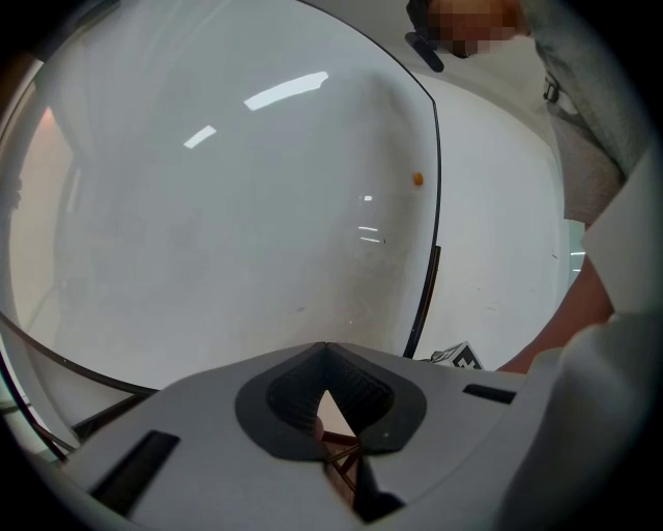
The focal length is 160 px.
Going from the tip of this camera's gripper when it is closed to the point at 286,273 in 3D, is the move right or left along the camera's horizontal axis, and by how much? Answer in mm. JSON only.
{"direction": "left", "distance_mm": 63}

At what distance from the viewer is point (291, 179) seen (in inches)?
6.75

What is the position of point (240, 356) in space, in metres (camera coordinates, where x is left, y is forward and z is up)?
(0.116, 0.168, -0.117)

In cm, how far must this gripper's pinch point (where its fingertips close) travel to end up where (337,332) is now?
14.2

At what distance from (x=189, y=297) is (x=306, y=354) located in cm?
14.6

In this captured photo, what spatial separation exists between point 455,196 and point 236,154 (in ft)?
2.641

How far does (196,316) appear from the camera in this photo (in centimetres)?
13.8

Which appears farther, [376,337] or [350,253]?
[376,337]

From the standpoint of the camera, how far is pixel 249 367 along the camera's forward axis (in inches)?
2.65

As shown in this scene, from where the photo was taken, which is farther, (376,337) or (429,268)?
(429,268)

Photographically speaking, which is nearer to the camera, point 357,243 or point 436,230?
point 357,243

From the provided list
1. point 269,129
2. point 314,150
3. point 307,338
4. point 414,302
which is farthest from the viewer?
point 414,302

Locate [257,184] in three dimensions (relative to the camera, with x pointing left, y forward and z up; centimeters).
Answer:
(8.2, 15.3, 9.1)

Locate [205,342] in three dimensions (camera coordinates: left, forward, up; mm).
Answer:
(149, 145, -92)

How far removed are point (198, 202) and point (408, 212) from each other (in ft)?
1.127

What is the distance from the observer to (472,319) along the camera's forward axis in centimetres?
51.8

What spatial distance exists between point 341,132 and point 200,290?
282 mm

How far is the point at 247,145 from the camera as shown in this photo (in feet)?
0.453

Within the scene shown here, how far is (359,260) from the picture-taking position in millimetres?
243

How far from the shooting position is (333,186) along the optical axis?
20.1 centimetres

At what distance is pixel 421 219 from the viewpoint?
0.323 m

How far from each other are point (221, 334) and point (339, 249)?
7.40 inches

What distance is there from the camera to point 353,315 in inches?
10.00

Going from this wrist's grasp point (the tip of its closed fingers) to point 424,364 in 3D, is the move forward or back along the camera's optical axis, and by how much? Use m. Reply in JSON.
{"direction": "back", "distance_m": 0.042}

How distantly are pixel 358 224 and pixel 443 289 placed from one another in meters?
0.507

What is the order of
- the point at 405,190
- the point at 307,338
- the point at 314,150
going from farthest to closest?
the point at 405,190, the point at 307,338, the point at 314,150

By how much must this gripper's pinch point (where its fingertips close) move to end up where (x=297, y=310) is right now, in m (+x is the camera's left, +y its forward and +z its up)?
(0.052, 0.091, -0.007)
